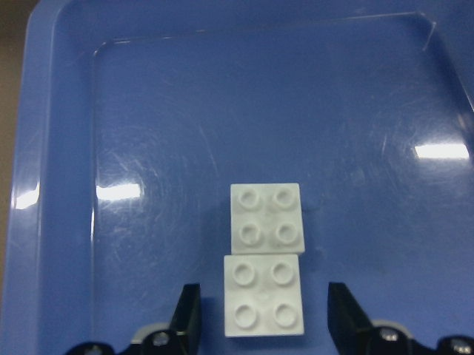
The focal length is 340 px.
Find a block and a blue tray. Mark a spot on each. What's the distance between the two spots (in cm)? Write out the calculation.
Block: at (262, 288), depth ≈ 14.5 cm
Blue tray: at (158, 103), depth ≈ 19.9 cm
Gap in the image plane ≈ 10.6 cm
Depth gap = 19.9 − 14.5 = 5.4 cm
Distance = √(gap in the image plane² + depth gap²) = √(10.6² + 5.4²) = 11.9 cm
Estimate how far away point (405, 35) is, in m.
0.22
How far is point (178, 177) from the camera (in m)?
0.18
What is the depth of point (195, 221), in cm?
17.4
